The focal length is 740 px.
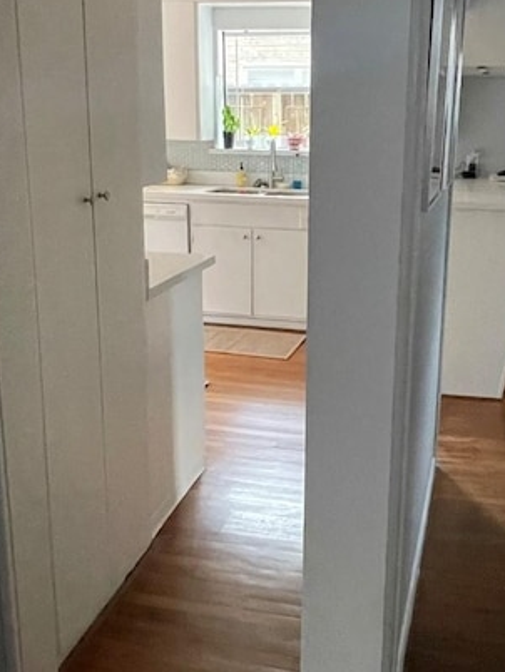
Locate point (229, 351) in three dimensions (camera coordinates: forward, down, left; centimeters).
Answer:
(438, 9, 12)

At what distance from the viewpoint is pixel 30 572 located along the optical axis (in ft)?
5.55

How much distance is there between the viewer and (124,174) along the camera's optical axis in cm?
203

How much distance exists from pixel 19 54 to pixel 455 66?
4.62ft

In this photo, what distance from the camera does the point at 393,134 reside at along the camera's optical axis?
3.66 feet

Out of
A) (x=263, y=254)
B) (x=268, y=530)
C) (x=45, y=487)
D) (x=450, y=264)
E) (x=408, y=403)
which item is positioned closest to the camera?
(x=408, y=403)

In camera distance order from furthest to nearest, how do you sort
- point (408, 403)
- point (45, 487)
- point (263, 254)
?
point (263, 254), point (45, 487), point (408, 403)

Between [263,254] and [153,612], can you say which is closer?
[153,612]

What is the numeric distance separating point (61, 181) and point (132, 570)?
1236 mm

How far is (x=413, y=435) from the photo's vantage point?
1722 millimetres

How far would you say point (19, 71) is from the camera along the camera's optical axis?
1483mm

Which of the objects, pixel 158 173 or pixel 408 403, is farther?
pixel 158 173

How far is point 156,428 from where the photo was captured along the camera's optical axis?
245 cm

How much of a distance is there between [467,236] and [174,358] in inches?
65.7

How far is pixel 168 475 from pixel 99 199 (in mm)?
1091

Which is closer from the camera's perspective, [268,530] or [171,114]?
[268,530]

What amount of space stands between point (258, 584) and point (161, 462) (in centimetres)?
53

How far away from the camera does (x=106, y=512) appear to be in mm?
2096

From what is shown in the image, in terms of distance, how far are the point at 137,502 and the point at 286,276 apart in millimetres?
2544

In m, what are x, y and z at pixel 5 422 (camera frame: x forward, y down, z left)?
(1.53, 0.17, 0.49)

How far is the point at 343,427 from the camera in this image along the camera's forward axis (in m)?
1.27

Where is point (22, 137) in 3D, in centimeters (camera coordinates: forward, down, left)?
(152, -40, 46)

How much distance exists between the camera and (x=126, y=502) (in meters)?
2.24
